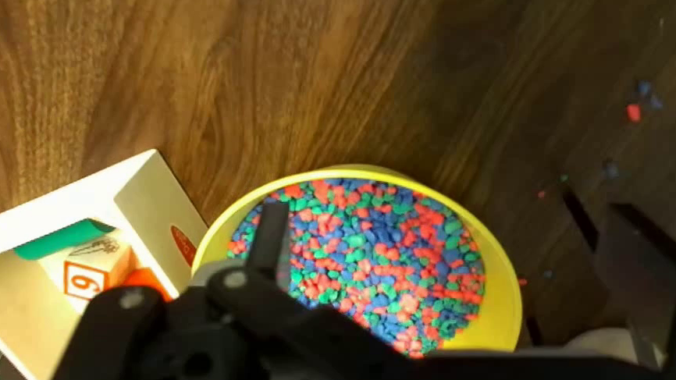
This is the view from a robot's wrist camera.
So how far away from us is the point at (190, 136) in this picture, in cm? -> 34.0 cm
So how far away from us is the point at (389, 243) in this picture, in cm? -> 32.6 cm
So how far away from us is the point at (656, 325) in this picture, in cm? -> 13.3 cm
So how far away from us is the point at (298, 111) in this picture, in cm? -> 32.5 cm
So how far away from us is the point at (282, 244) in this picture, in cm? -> 13.5 cm
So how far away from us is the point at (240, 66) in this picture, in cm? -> 31.5 cm
